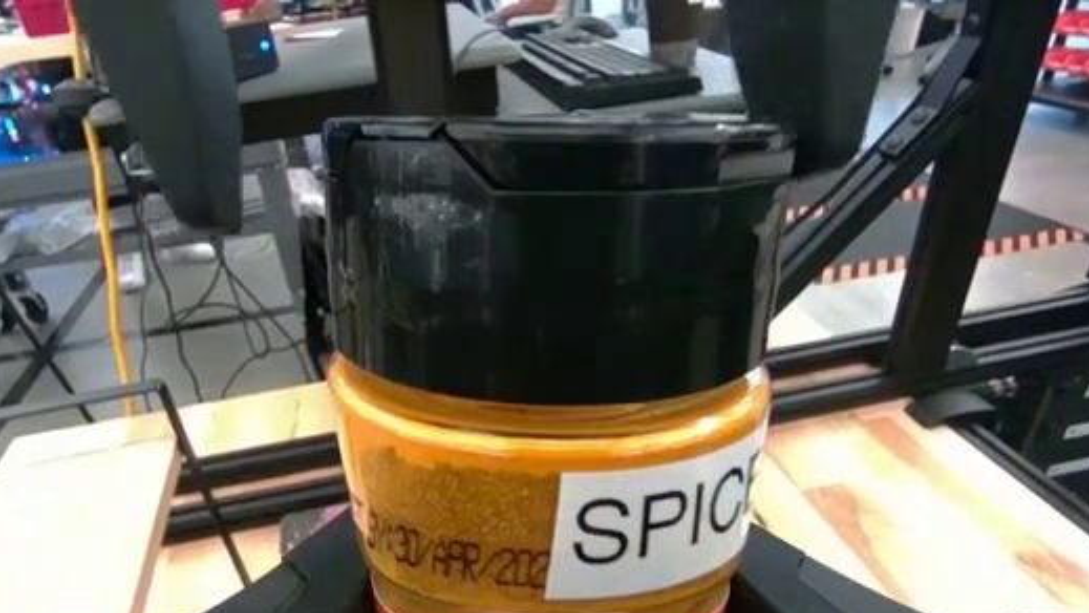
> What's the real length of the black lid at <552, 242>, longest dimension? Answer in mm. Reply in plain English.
Probably 37mm.
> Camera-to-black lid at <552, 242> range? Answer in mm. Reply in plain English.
Its depth is about 48mm.
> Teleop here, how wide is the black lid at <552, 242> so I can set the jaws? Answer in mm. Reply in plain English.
About 21mm.
